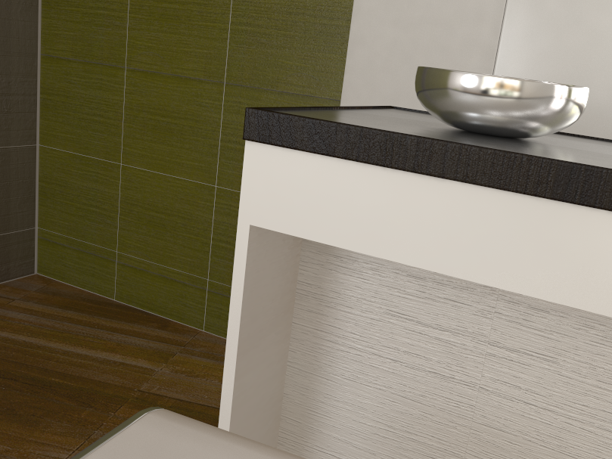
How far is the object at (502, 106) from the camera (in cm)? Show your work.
Opposite edges: (415, 89), (584, 110)
Physical size ≈ 31.7 cm
Size in pixels = sqrt((584 - 415)^2 + (110 - 89)^2) = 170 px
Focal length ≈ 670 px
Depth = focal length * physical size / size in pixels = 670 * 31.7 / 170 = 124.9 cm
